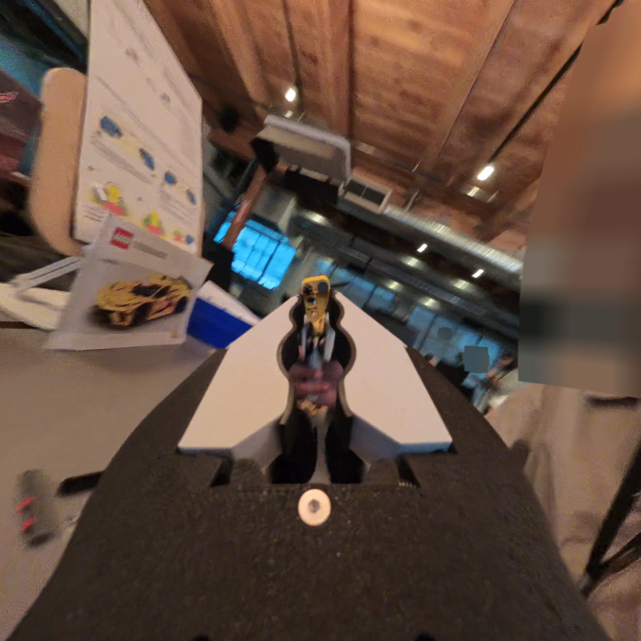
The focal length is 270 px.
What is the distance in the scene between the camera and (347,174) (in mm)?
882

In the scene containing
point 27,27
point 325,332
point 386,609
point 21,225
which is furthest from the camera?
point 27,27

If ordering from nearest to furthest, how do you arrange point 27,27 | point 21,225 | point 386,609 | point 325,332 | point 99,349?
1. point 386,609
2. point 325,332
3. point 99,349
4. point 21,225
5. point 27,27

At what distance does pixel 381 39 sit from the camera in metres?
2.479

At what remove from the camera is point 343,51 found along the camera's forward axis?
8.716 feet

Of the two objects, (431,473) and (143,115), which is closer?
(431,473)

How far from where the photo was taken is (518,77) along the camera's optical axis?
2251 mm

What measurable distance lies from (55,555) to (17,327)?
1.122 ft

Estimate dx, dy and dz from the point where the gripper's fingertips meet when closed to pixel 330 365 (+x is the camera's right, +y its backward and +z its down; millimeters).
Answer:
(14, -224, 77)

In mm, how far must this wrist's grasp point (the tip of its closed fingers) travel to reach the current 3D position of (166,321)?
487

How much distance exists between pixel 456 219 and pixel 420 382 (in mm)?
4835

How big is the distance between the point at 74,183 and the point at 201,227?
0.984 feet

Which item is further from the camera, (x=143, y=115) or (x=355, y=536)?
(x=143, y=115)

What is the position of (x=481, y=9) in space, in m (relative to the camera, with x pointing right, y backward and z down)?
(1.177, -1.962, -2.268)

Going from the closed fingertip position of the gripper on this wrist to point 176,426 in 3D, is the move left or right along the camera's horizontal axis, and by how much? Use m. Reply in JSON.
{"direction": "left", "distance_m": 0.036}

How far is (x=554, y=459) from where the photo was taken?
0.345m

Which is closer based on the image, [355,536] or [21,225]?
[355,536]

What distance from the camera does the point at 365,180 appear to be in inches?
145.81

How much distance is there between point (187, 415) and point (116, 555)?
0.030m

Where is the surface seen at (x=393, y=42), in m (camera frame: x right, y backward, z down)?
(0.663, -2.456, -2.538)

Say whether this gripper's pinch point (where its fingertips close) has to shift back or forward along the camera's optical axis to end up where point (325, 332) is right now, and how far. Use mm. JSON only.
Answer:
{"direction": "forward", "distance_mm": 144}

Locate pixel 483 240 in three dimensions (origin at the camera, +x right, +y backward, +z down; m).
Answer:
(2.459, -4.056, -1.201)

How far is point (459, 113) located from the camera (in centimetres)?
260.1

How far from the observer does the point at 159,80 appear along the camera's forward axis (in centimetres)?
51.1

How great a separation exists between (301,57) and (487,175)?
2568mm

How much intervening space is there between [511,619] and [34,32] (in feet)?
18.177

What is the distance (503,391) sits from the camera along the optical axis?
4.065 m
